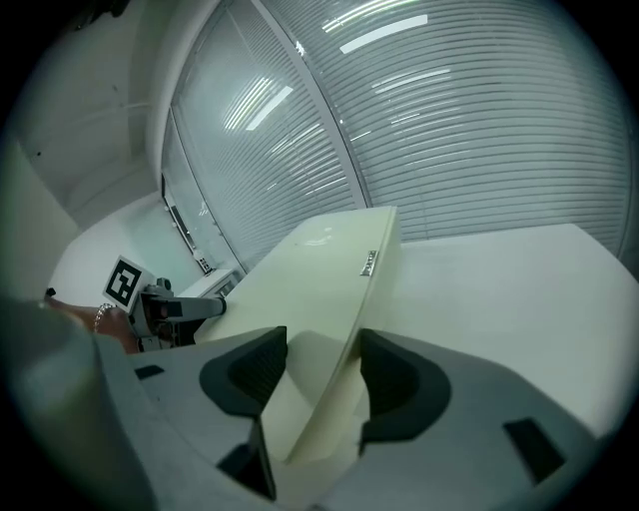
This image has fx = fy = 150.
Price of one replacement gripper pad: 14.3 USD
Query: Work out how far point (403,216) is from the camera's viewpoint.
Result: 41 cm
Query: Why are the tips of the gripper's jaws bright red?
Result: The tips of the gripper's jaws are black, not bright red.
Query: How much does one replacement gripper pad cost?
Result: 14.3 USD
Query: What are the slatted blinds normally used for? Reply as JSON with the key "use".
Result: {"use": "blocking light and giving privacy"}
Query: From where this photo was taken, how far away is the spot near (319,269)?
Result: 13 cm
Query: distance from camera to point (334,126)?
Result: 34 cm
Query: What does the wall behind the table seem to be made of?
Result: It seems to be made of glass panels with blinds behind them.
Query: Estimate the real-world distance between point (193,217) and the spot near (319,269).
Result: 176 cm
